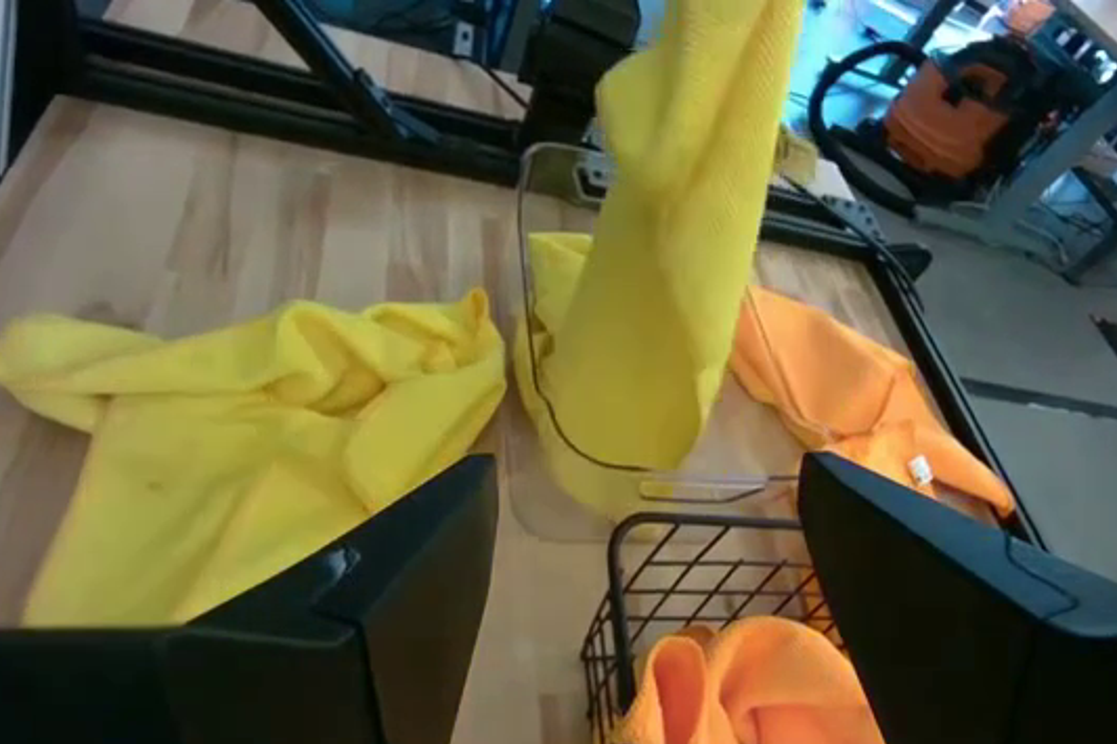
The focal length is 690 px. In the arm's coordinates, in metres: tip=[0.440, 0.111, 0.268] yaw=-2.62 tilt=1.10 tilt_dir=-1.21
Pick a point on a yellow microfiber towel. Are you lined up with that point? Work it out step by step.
Yellow microfiber towel: pixel (273, 422)
Spot straight below the gripper: below the picture
Offset right in the picture ≈ -0.114 m
Offset up in the picture ≈ 0.158 m
Picture right, in the arm's axes = (cos(yaw), sin(yaw)) = (cos(-2.62), sin(-2.62)) = (-0.867, -0.498)
Picture up, in the arm's axes = (-sin(yaw), cos(yaw)) = (0.498, -0.867)
Move = offset right · picture right + offset up · picture up = -0.114 · (-0.867, -0.498) + 0.158 · (0.498, -0.867) = (0.178, -0.080) m
Goal = tip + move = (0.440, 0.111) + (0.178, -0.080) = (0.618, 0.031) m
Length of the move = √(0.178² + (-0.080)²) = 0.195 m
Lined up (within 0.02 m)? 0.195 ≥ 0.02, so no
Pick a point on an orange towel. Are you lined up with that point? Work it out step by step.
Orange towel: pixel (841, 386)
Spot straight below the gripper: below the picture
Offset right in the picture ≈ 0.259 m
Offset up in the picture ≈ 0.279 m
Picture right, in the arm's axes = (cos(yaw), sin(yaw)) = (cos(-2.62), sin(-2.62)) = (-0.867, -0.498)
Picture up, in the arm's axes = (-sin(yaw), cos(yaw)) = (0.498, -0.867)
Move = offset right · picture right + offset up · picture up = 0.259 · (-0.867, -0.498) + 0.279 · (0.498, -0.867) = (-0.086, -0.371) m
Goal = tip + move = (0.440, 0.111) + (-0.086, -0.371) = (0.354, -0.260) m
Length of the move = √((-0.086)² + (-0.371)²) = 0.381 m
Lined up (within 0.02 m)? 0.381 ≥ 0.02, so no
